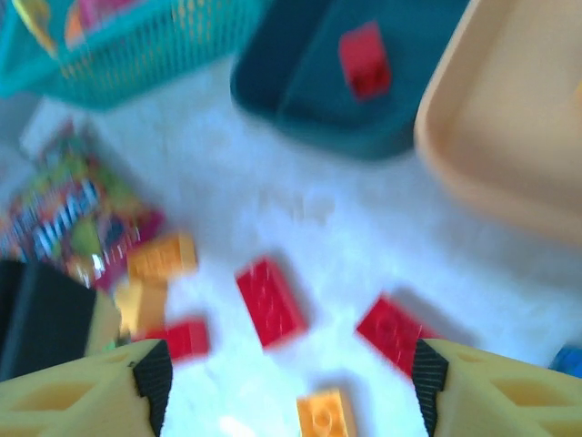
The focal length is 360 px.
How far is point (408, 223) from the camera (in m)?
0.263
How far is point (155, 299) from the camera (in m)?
0.323
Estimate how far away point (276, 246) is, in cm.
30.4
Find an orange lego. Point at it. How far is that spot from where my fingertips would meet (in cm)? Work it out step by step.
Where the fingertips would meet: pixel (293, 357), depth: about 9.3 cm
Orange lego: pixel (326, 416), depth: about 22.7 cm
Forward = object depth - fingertip depth = 22.7 - 9.3 = 13.4 cm
Right of the fingertips: about 2.2 cm
Down from the fingertips: about 8.8 cm
Total distance = sqrt(forward^2 + right^2 + down^2) = sqrt(13.4^2 + 2.2^2 + 8.8^2) = 16.2 cm
